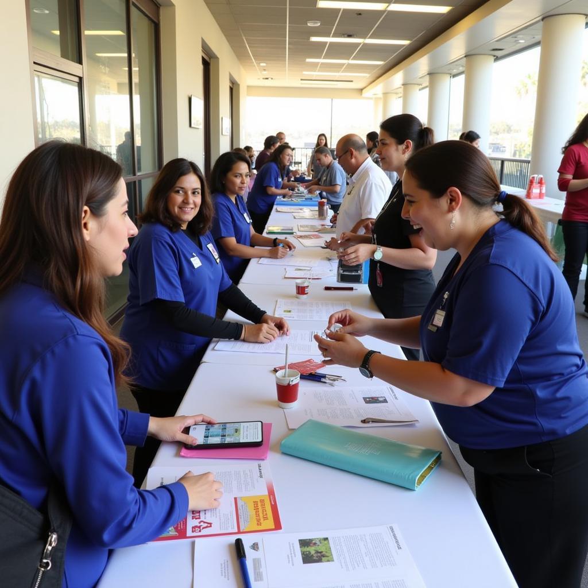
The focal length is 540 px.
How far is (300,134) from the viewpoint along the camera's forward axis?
61.7ft

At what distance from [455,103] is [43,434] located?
45.3 ft

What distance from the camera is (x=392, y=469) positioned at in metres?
1.14

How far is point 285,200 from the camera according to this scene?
7113mm

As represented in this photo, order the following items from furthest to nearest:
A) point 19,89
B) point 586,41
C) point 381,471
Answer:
point 586,41
point 19,89
point 381,471

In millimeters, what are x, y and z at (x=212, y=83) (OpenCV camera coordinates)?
(-1394, -3611, 9250)

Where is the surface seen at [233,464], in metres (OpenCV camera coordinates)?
(-0.13, 0.38, 1.20)

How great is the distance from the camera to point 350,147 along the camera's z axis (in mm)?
3711

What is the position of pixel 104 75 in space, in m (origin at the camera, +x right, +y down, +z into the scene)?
(-1.48, -1.71, 4.21)

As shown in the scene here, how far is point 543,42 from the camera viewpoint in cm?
698

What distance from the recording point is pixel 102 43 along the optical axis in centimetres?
414

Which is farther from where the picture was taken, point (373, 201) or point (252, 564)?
point (373, 201)

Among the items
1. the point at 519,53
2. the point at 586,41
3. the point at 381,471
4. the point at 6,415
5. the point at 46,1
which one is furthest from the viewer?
the point at 519,53

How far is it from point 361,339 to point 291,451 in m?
0.86

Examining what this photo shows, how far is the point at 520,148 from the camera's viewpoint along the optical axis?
423 inches

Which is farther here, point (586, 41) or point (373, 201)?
point (586, 41)

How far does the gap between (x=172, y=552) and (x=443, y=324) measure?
0.75 m

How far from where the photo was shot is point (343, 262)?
2734 mm

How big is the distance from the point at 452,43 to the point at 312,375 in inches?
345

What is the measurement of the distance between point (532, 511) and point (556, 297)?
0.50 m

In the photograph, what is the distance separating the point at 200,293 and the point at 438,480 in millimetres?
1191

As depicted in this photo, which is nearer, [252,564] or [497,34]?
[252,564]

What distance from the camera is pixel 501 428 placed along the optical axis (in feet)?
3.87
